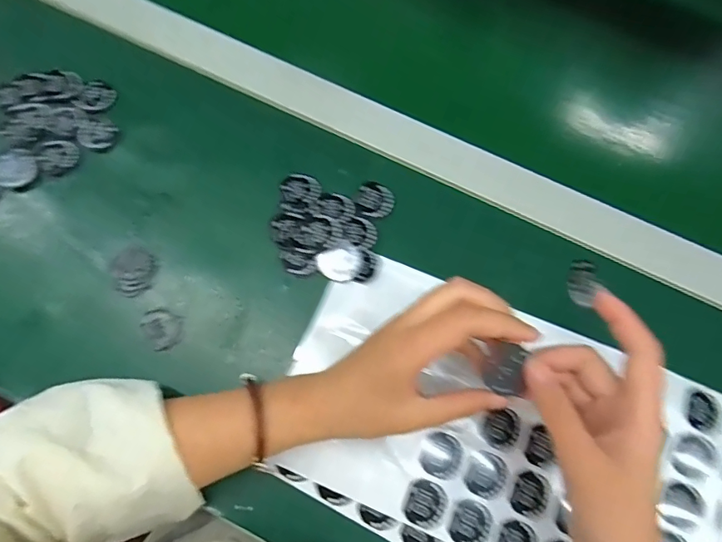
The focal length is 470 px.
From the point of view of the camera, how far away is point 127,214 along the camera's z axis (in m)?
0.374

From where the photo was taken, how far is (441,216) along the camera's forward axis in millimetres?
478

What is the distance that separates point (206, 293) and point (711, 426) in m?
0.382

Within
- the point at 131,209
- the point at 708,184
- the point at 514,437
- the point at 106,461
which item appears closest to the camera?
the point at 106,461

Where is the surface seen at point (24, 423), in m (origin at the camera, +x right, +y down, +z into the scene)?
(-0.197, 0.090, 0.273)

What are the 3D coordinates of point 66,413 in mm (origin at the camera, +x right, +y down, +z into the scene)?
(-179, 87, 283)

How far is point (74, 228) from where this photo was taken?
0.369 m

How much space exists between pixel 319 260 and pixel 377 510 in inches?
7.20

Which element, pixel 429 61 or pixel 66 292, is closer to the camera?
pixel 66 292

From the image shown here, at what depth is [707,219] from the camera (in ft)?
4.953

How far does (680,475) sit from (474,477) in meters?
0.144

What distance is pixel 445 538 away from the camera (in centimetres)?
31.6

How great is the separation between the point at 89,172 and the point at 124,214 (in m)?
0.050

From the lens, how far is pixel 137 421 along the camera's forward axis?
0.932ft

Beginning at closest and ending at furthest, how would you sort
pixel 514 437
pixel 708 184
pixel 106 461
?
pixel 106 461
pixel 514 437
pixel 708 184

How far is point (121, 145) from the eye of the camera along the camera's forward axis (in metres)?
0.389

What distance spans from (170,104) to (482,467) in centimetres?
39.3

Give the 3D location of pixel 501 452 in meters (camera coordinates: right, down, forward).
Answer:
(0.100, 0.129, 0.331)

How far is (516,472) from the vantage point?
12.85 inches

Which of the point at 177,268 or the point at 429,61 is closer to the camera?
the point at 177,268

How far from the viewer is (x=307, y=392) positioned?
0.285 meters

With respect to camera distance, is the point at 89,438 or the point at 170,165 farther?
the point at 170,165

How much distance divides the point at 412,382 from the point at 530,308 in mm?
235
